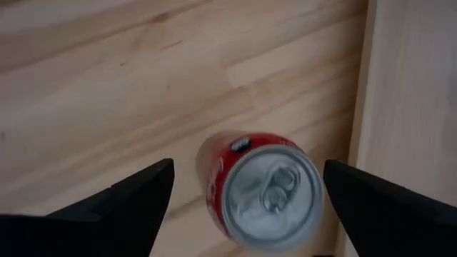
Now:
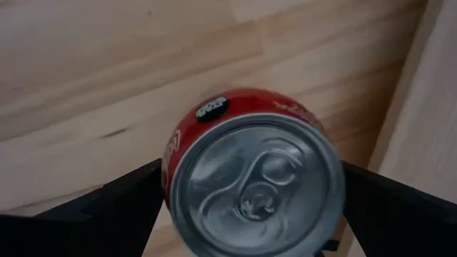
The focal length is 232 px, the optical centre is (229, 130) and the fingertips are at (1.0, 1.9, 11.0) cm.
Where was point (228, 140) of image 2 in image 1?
[253, 163]
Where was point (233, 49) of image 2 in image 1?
[231, 106]
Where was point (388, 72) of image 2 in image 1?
[346, 113]
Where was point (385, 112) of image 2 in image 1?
[349, 143]
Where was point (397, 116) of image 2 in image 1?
[358, 145]
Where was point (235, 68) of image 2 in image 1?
[233, 120]
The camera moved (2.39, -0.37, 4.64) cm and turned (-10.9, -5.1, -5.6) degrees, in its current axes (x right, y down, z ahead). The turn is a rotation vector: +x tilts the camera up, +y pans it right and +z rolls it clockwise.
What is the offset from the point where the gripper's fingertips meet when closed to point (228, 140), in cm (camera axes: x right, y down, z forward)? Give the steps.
Same point in image 1: (253, 163)
Lens distortion: small
With the camera's turn undone = (253, 163) rotated by (10.9, 5.1, 5.6) degrees = (273, 122)
Parallax in x = 273 - 228 = 45 px
Pixels from centre = 273 - 229 = 44 px
Depth = (focal length · move right - pixels from centre · move ahead) / parallax = (232 · 2.39 - 44 · 4.64) / 45 = (554.48 - 204.16) / 45 = 350.32 / 45 = 7.8 cm
Right of the camera = (x - centre x) · depth / focal length = (228 - 229) · 7.8 / 232 = 0.0 cm
Down from the camera = (y - centre y) · depth / focal length = (140 - 130) · 7.8 / 232 = 0.3 cm
Offset = (right, down, depth) - fingertips = (0.0, 0.3, 7.8) - (1.0, 1.9, 11.0) = (-1.0, -1.6, -3.2) cm
Between the fingers? no
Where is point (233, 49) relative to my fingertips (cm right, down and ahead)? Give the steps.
Same point in image 1: (231, 106)
Lens distortion: small
With the camera's turn undone = (231, 106) rotated by (10.9, 5.1, 5.6) degrees = (257, 61)
Parallax in x = 257 - 233 = 24 px
Pixels from centre = 257 - 229 = 28 px
Depth = (focal length · move right - pixels from centre · move ahead) / parallax = (232 · 2.39 - 28 · 4.64) / 24 = (554.48 - 129.92) / 24 = 424.56 / 24 = 17.7 cm
Right of the camera = (x - centre x) · depth / focal length = (233 - 229) · 17.7 / 232 = 0.3 cm
Down from the camera = (y - centre y) · depth / focal length = (49 - 130) · 17.7 / 232 = -6.2 cm
Offset = (right, down, depth) - fingertips = (0.3, -6.2, 17.7) - (1.0, 1.9, 11.0) = (-0.7, -8.1, 6.7) cm
Between the fingers? no
